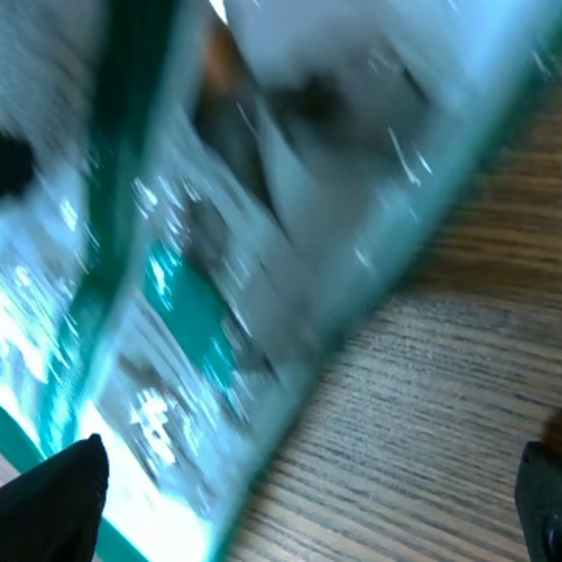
the green packet located at column 263, row 133 height off gripper centerline, wrist view (centimeters) = 5.5 up
the green packet located at column 263, row 133 left-right relation to gripper = left
estimated depth of the green packet located at column 263, row 133 (centimeters) = 10.6
